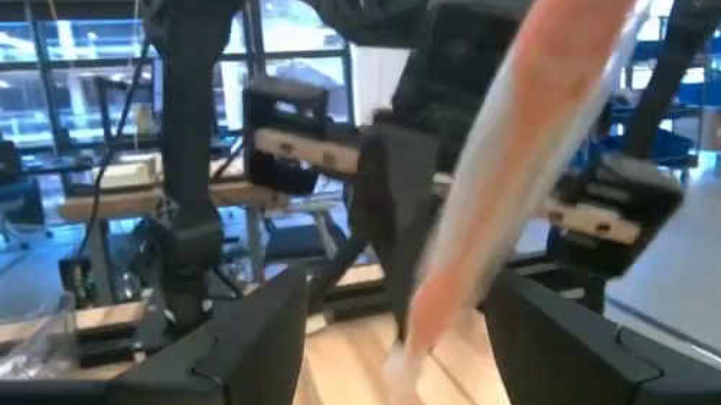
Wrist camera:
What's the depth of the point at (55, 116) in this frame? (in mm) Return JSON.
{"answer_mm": 3708}
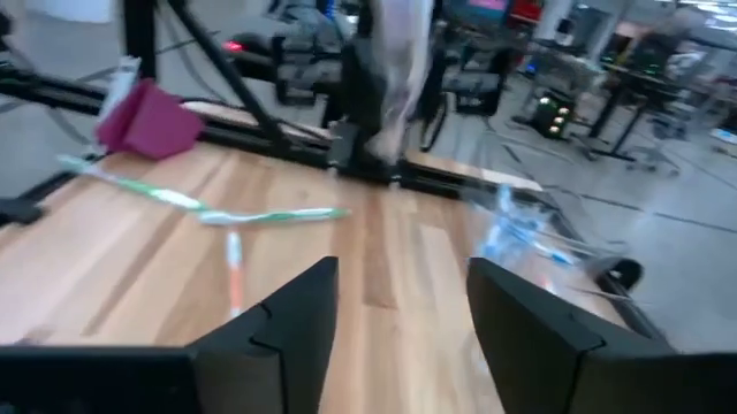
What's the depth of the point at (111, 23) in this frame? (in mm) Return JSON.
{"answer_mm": 3888}
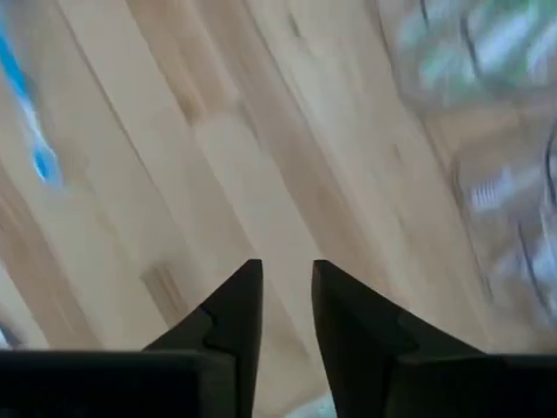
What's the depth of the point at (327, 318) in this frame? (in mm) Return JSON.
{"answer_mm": 90}
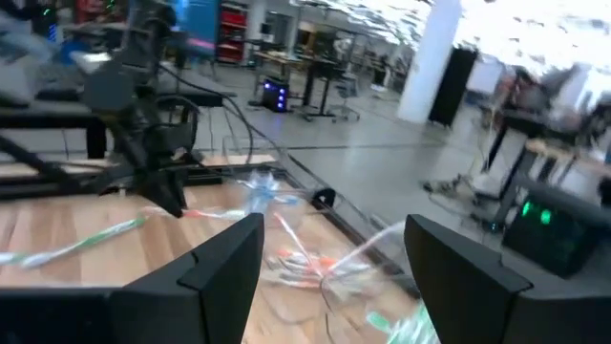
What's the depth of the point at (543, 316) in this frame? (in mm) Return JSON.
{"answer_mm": 51}
